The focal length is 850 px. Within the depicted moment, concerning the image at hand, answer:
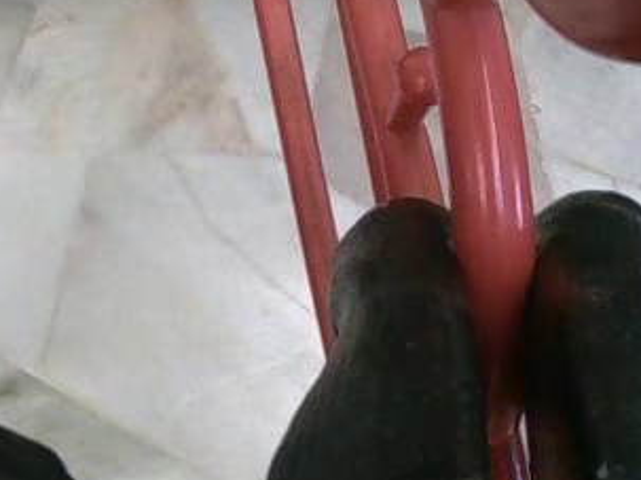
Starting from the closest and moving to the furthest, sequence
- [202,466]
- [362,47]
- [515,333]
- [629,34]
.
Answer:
[629,34], [515,333], [362,47], [202,466]

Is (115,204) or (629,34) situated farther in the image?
(115,204)

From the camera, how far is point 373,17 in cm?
12.6

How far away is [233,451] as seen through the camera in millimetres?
805

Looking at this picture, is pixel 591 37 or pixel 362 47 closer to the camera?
pixel 591 37

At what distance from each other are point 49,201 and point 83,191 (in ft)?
0.110

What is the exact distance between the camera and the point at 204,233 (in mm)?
878

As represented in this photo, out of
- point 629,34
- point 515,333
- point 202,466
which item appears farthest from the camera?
point 202,466

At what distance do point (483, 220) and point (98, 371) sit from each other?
30.94 inches

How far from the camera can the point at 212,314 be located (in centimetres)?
85.0

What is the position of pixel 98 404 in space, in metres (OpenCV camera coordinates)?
(-0.201, 0.151, 0.814)

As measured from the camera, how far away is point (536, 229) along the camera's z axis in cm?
8.3

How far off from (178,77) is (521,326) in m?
0.894

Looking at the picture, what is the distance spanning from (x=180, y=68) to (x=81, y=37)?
113 mm

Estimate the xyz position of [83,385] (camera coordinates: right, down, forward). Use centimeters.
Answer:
(-21.6, 13.5, 81.9)

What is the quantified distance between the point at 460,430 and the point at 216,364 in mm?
786

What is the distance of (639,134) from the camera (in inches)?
37.85

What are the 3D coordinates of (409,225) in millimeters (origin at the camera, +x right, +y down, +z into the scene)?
(9, -1, 83)

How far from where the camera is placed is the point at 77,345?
0.831m

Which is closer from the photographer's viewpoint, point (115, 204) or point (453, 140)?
point (453, 140)

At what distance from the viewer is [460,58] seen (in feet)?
0.264

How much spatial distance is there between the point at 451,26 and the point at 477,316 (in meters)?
0.028

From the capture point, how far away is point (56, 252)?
861 millimetres
